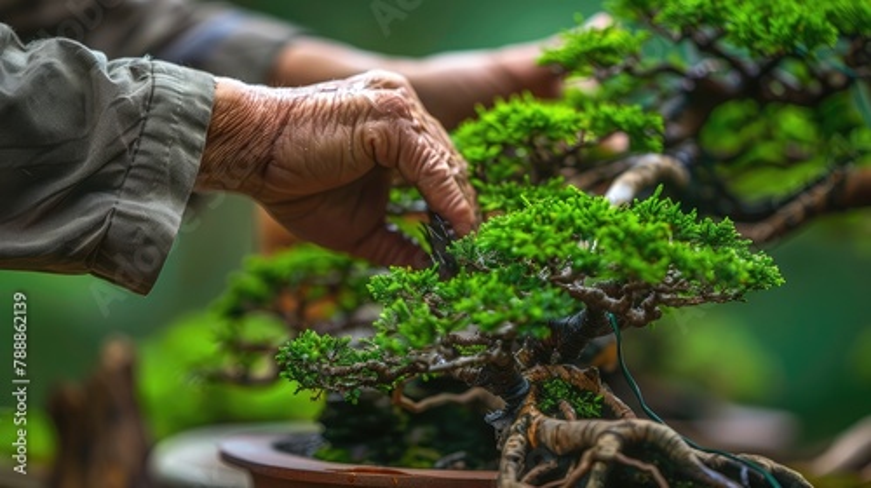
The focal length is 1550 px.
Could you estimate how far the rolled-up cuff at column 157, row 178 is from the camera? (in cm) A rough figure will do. roughly 89 centimetres
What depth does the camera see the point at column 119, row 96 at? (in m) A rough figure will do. roughly 0.89 metres
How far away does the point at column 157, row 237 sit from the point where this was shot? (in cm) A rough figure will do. roughly 88 centimetres
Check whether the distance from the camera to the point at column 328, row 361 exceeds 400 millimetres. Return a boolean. true
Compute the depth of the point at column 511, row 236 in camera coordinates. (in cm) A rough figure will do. roughly 80 centimetres
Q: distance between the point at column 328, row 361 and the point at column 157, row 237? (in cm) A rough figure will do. roughly 12 centimetres
